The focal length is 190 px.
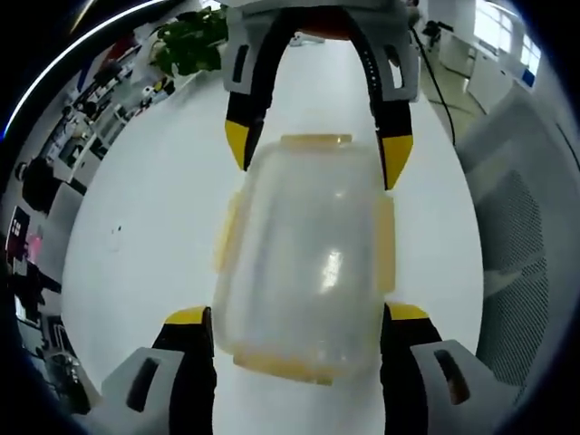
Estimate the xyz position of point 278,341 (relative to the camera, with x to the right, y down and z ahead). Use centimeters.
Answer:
(-1.5, 11.4, 15.2)

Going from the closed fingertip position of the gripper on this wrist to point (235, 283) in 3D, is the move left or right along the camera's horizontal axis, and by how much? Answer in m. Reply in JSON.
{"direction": "left", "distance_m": 0.059}

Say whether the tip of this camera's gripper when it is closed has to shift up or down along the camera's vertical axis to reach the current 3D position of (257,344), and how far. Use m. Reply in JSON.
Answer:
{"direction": "down", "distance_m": 0.070}

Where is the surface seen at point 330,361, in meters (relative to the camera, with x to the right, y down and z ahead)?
(0.032, 0.129, 0.137)

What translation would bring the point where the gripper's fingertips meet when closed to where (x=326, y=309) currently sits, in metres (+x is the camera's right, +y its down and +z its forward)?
(0.031, 0.031, 0.032)

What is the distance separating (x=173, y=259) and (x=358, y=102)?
0.375 m

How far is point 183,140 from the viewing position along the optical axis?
0.326 meters

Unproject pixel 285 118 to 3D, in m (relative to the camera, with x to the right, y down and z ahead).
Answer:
(-0.017, -0.163, 0.284)

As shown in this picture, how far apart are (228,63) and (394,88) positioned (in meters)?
0.105

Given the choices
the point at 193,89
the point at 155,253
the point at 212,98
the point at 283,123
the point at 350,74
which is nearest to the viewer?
the point at 155,253

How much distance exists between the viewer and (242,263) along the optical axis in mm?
190

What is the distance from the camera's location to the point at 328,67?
1.169ft

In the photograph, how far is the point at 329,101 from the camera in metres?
0.288

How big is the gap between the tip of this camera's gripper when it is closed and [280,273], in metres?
0.053

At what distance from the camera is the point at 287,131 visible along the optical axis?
26.8 centimetres

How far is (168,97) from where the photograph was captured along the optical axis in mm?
531

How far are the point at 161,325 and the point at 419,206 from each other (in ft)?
1.158

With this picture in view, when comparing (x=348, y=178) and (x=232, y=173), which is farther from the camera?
(x=232, y=173)

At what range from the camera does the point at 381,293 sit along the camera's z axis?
15.6cm

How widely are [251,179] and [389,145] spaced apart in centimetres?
17.3

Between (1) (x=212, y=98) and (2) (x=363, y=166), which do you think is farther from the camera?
(1) (x=212, y=98)

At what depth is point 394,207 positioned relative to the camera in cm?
19.0

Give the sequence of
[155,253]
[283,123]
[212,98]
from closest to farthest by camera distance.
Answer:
1. [155,253]
2. [283,123]
3. [212,98]

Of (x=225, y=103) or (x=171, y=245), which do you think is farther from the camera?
(x=225, y=103)

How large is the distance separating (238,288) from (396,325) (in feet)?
0.497

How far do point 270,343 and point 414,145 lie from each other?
30.0 cm

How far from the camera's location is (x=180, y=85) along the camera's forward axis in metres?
0.557
